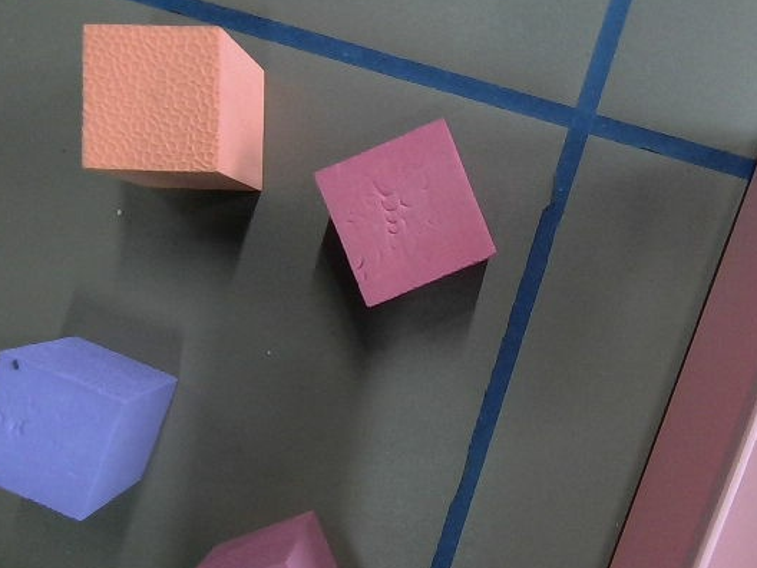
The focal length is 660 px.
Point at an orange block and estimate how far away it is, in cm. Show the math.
Pixel: (175, 95)
Edge pixels: (84, 105), (263, 108)
Span in the image = √((263 - 84)² + (108 - 105)²) = 179 px
Actual span ≈ 8.1 cm
Distance from the camera = focal length × actual span / span in the image = 660 × 8.1 / 179 = 29.9 cm
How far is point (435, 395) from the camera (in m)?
0.345
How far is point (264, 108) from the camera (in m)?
0.337
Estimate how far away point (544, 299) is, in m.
0.338
